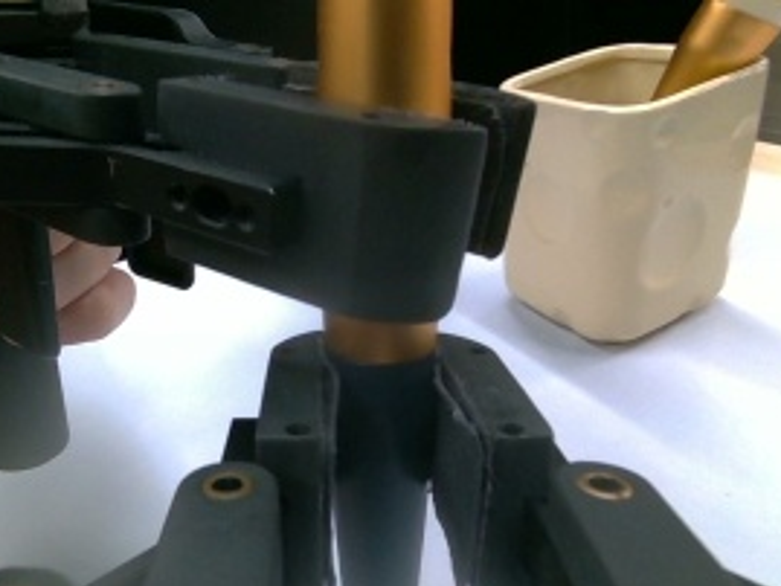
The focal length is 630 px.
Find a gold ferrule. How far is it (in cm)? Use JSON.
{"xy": [727, 39], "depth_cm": 23.2}
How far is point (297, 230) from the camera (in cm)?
7.6
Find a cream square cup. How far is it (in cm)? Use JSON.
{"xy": [637, 166], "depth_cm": 23.2}
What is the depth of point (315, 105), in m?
0.073
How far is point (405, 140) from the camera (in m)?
0.065
